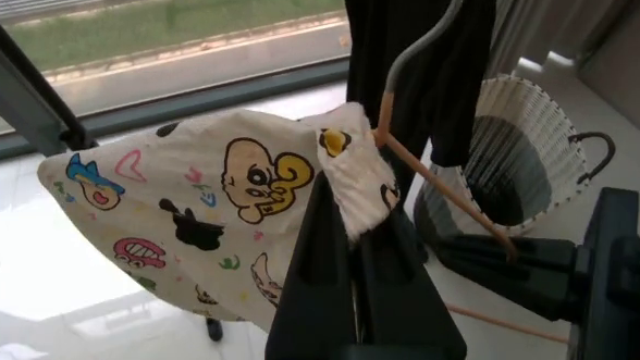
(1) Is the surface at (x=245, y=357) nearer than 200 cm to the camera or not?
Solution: yes
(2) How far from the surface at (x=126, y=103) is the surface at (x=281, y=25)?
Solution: about 60.6 cm
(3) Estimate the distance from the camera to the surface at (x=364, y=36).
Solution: about 61.8 cm
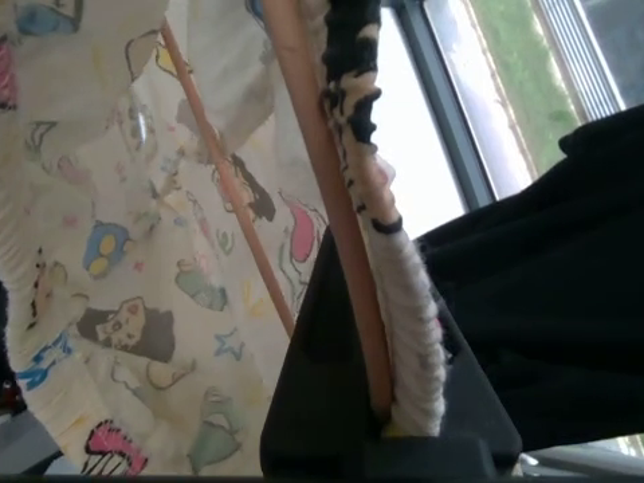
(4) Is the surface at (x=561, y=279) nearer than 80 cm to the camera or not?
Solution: yes
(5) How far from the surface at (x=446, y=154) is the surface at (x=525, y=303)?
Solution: about 84.6 cm
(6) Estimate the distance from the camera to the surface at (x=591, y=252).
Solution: about 49.5 cm
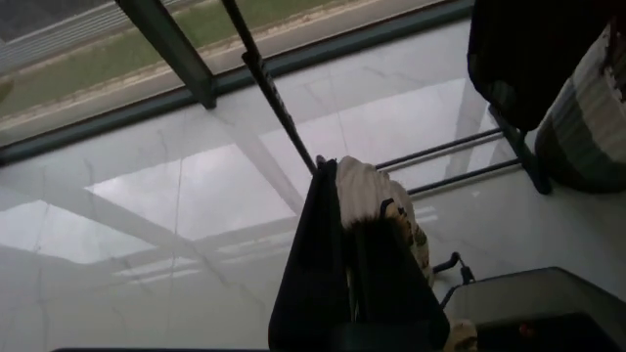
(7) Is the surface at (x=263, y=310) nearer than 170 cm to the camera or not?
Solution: yes
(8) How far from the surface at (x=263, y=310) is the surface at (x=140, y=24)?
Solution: about 96.1 cm
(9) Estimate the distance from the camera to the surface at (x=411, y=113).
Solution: about 113.4 cm
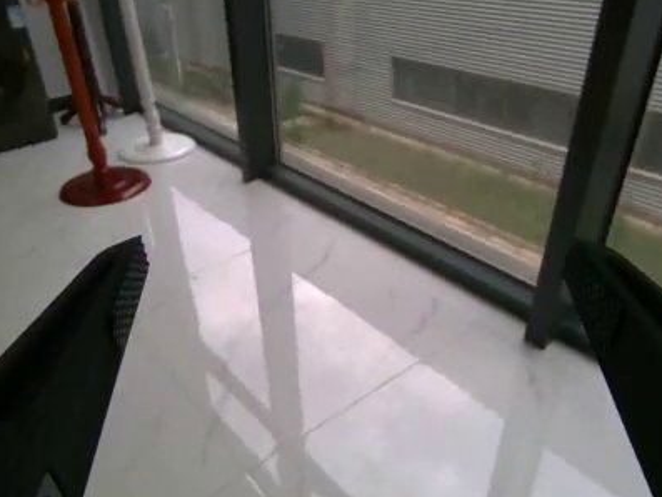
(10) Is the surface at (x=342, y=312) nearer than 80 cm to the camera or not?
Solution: no
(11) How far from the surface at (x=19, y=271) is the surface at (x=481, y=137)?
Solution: about 124.9 cm
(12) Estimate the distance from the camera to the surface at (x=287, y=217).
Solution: about 166.3 cm
